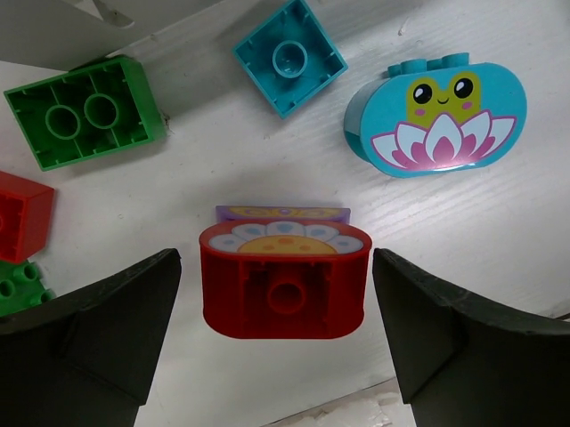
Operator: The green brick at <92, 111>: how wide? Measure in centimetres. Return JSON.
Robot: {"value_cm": 3}
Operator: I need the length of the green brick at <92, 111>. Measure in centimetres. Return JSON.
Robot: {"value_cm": 5}
